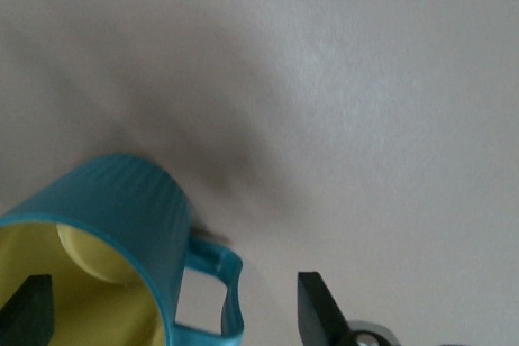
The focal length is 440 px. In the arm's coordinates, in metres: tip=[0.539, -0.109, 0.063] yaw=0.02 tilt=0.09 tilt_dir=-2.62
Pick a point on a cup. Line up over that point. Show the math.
Cup: at (94, 274)
Where the gripper would land: (175, 282)
Error right in the image ~ -0.053 m
Error up in the image ~ -0.030 m
Image right, in the arm's axes = (cos(yaw), sin(yaw)) = (cos(0.02), sin(0.02)) = (1.000, 0.020)
Image up, in the arm's axes = (-sin(yaw), cos(yaw)) = (-0.020, 1.000)
Move = error right * image right + error up * image up = -0.053 * (1.000, 0.020) + (-0.030) * (-0.020, 1.000) = (-0.052, -0.031) m
New position = tip + move = (0.539, -0.109) + (-0.052, -0.031) = (0.487, -0.140) m
Distance to move = sqrt((-0.052)**2 + (-0.031)**2) = 0.061 m
Lined up before the move (within 0.02 m)? 0.061 >= 0.02, so no
